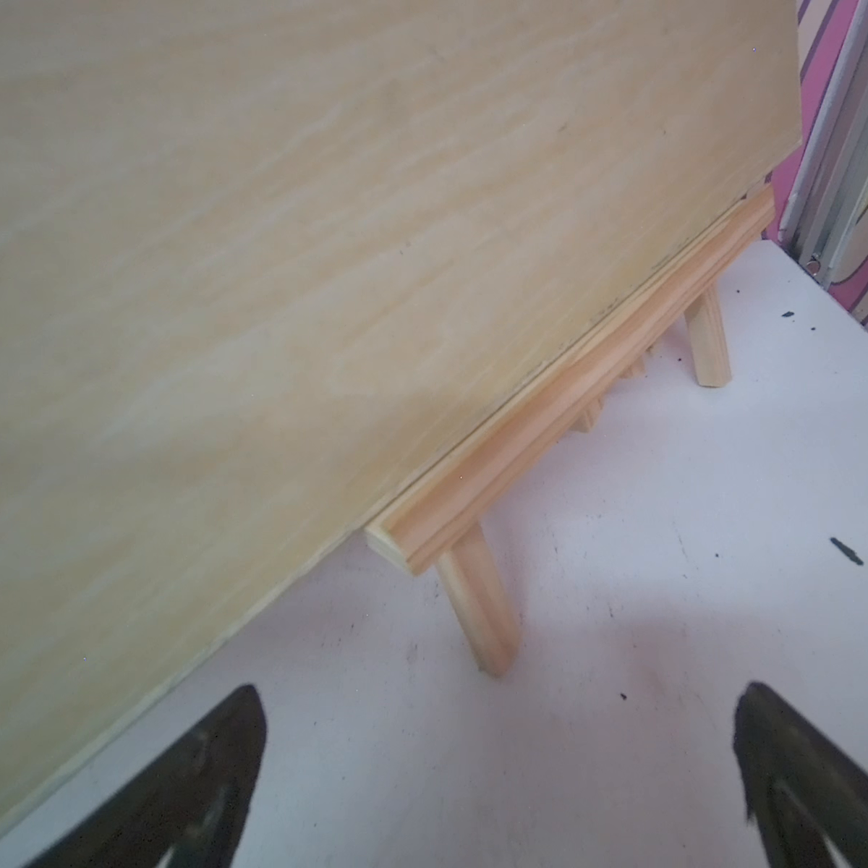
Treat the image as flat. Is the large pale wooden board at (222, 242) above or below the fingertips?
The large pale wooden board at (222, 242) appears above the fingertips in the image.
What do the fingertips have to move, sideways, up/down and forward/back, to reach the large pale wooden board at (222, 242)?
The move is 2.1in left, 3.0in up and 1.2in forward.
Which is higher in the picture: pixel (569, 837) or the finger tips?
In the picture, the finger tips appear higher than pixel (569, 837).
